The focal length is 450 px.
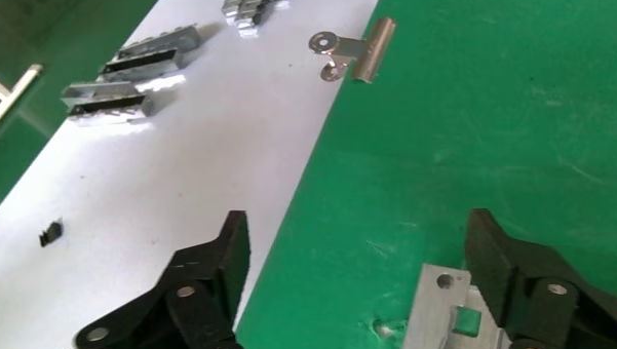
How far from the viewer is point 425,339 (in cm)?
20.8

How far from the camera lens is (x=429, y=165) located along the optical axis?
0.276 meters

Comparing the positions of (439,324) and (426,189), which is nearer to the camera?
(439,324)

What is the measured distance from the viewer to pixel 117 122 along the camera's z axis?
62.1cm

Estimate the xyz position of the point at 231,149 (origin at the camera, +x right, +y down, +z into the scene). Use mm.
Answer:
(-87, -28, 514)

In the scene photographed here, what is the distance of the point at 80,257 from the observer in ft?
1.622

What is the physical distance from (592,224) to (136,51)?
651mm

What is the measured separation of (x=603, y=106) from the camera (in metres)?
0.267

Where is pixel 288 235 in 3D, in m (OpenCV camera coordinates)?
(-0.012, 0.038, 0.274)

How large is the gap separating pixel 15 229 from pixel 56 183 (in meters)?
0.073

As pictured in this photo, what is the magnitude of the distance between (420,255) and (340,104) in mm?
140

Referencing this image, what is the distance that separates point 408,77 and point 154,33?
0.538m

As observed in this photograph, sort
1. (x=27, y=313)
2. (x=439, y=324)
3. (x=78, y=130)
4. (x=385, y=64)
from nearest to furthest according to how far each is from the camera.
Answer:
(x=439, y=324) < (x=385, y=64) < (x=27, y=313) < (x=78, y=130)

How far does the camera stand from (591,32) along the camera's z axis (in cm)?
30.9

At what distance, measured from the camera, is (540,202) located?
239 mm

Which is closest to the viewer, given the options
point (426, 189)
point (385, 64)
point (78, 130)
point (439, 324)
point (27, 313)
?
point (439, 324)

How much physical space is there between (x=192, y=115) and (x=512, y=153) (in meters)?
0.416

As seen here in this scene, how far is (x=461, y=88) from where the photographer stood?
0.310 m

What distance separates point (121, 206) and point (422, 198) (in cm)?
38.1

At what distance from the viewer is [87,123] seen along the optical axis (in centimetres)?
63.8

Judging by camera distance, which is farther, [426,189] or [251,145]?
[251,145]

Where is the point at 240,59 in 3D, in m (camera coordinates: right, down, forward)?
(-0.090, -0.154, 0.615)

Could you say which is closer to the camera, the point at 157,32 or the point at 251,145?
the point at 251,145
